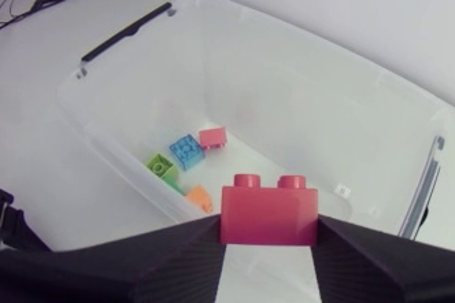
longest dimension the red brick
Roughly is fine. Around 3 cm
